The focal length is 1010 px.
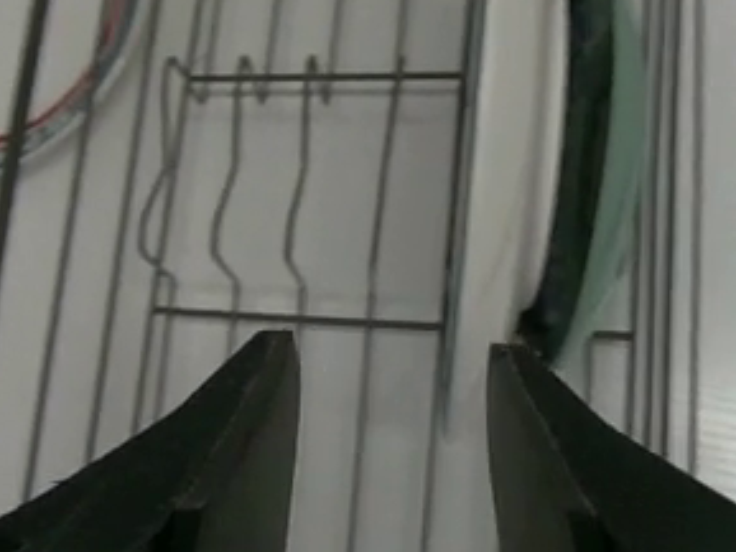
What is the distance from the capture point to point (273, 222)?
1.523 ft

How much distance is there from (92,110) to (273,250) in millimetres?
104

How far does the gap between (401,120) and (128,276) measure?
0.489ft

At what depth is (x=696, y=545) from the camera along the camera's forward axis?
0.074 metres

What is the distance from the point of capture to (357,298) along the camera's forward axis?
0.445 m

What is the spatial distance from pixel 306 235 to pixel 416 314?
6.4 centimetres

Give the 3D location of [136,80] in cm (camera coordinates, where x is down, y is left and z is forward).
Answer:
(-9.8, 11.5, 49.9)

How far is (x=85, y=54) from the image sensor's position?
503 millimetres

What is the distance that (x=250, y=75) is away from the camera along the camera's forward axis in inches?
18.33

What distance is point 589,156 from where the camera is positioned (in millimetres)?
287

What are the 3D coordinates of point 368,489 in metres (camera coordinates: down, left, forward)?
(0.090, 0.000, 0.428)

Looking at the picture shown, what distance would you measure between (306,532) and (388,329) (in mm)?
93

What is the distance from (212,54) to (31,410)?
0.191 m

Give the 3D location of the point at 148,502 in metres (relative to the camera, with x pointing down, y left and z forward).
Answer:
(0.019, 0.019, 0.087)

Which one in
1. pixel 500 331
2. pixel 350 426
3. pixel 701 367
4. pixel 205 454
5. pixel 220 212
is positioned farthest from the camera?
pixel 220 212

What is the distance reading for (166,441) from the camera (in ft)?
0.340

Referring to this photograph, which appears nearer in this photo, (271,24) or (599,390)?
(599,390)

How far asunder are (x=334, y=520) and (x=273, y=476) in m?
0.309

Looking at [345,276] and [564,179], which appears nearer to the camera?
[564,179]

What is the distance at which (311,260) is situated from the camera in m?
0.455

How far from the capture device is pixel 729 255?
404 mm

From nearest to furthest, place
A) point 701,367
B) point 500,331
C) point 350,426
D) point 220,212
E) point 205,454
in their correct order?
point 205,454, point 500,331, point 701,367, point 350,426, point 220,212
